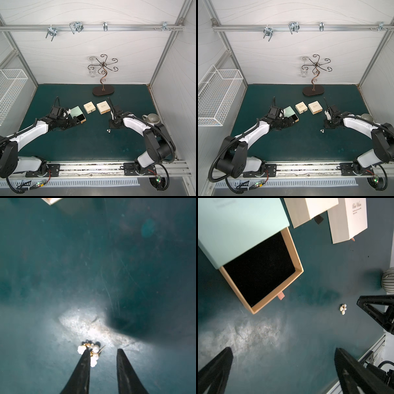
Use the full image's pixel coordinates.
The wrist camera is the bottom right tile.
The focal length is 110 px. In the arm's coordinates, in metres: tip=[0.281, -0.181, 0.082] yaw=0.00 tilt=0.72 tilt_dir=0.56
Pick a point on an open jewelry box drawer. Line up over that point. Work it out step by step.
Open jewelry box drawer: pixel (262, 272)
Spot straight below the gripper: (253, 327)
Gap right in the picture ≈ 0.010 m
Gap up in the picture ≈ 0.070 m
Picture right, in the arm's axes = (cos(yaw), sin(yaw)) = (cos(0.00), sin(0.00)) = (1.000, 0.000)
Picture up, in the arm's axes = (-sin(yaw), cos(yaw)) = (0.000, 1.000)
Move = gap right * picture right + gap up * picture up = 0.010 * (1.000, 0.000) + 0.070 * (0.000, 1.000) = (0.010, 0.070) m
Goal = tip + move = (0.281, -0.181) + (0.010, 0.070) = (0.291, -0.111) m
Length of the move = sqrt(0.010^2 + 0.070^2) = 0.071 m
Lined up before the move (within 0.02 m)? 0.071 >= 0.02, so no
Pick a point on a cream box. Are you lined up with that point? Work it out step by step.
Cream box: pixel (349, 220)
Spot straight below the gripper: (253, 327)
Gap right in the picture ≈ 0.168 m
Gap up in the picture ≈ 0.163 m
Picture right, in the arm's axes = (cos(yaw), sin(yaw)) = (cos(0.00), sin(0.00)) = (1.000, 0.000)
Picture up, in the arm's axes = (-sin(yaw), cos(yaw)) = (0.000, 1.000)
Move = gap right * picture right + gap up * picture up = 0.168 * (1.000, 0.000) + 0.163 * (0.000, 1.000) = (0.168, 0.163) m
Goal = tip + move = (0.281, -0.181) + (0.168, 0.163) = (0.449, -0.018) m
Length of the move = sqrt(0.168^2 + 0.163^2) = 0.234 m
Lined up (within 0.02 m)? 0.234 >= 0.02, so no
